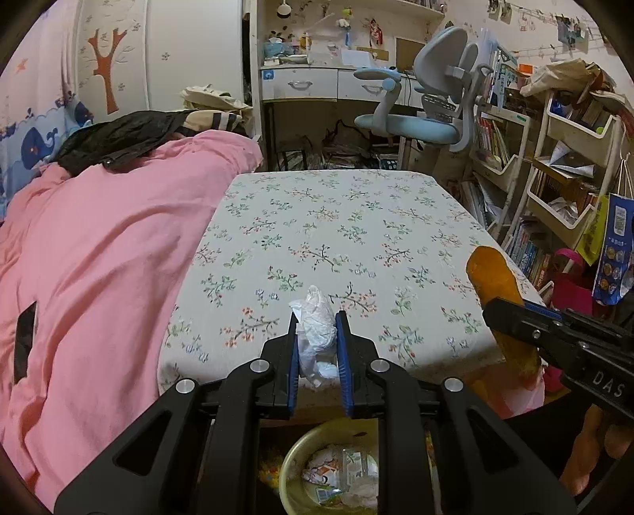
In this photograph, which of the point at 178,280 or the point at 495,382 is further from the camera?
the point at 495,382

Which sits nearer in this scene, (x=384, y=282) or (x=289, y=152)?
(x=384, y=282)

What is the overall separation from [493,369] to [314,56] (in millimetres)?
1468

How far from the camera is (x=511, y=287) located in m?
0.110

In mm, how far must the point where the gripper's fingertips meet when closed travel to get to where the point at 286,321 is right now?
115

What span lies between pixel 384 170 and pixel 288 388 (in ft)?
1.986

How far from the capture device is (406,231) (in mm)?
376

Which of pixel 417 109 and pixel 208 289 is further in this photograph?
pixel 417 109

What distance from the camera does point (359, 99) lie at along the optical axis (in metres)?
1.136

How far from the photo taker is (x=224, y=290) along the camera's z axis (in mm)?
268

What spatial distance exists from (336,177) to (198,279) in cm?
39.1

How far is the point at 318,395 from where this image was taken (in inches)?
8.14

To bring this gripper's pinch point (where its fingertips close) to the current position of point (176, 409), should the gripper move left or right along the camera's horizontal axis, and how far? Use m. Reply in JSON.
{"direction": "left", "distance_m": 0.040}

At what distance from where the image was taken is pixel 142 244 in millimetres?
261

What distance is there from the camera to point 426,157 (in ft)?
3.496

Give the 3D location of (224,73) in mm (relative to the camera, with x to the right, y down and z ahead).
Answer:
(-472, -949, 932)

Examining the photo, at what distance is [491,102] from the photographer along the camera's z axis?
0.673 m

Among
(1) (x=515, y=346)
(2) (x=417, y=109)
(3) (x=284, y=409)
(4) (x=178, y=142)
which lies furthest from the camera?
(2) (x=417, y=109)

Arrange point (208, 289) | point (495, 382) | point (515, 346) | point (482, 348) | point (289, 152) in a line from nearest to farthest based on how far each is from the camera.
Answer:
point (515, 346) → point (482, 348) → point (208, 289) → point (495, 382) → point (289, 152)

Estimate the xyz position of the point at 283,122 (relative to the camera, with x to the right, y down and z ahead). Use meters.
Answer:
(-0.234, -1.004, 1.613)

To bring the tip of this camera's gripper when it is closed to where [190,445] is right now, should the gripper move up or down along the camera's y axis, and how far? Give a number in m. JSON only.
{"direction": "down", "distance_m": 0.018}

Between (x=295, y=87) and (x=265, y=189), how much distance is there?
37.51 inches

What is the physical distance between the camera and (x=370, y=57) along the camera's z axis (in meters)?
1.294

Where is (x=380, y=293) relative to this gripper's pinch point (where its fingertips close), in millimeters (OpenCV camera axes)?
(75, 6, 140)

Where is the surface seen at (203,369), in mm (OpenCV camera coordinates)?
(-103, 103, 191)

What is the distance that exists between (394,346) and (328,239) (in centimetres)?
18.9

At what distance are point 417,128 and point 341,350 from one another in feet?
2.773
